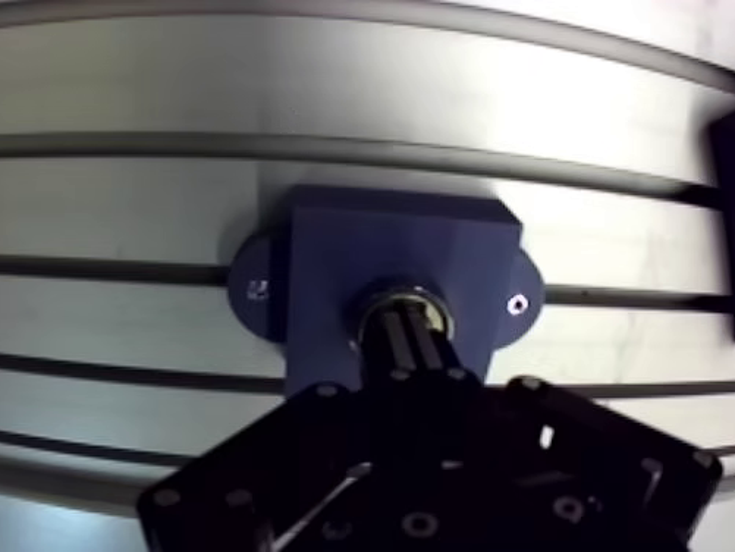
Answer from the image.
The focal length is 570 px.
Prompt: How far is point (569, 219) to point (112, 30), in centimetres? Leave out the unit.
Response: 17.9

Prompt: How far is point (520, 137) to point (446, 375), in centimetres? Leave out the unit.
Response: 9.6

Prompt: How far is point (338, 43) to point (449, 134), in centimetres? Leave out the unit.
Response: 4.9

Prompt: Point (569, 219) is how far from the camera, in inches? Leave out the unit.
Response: 8.2

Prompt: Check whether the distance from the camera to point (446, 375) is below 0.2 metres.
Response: yes

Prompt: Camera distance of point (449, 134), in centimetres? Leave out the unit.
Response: 18.8

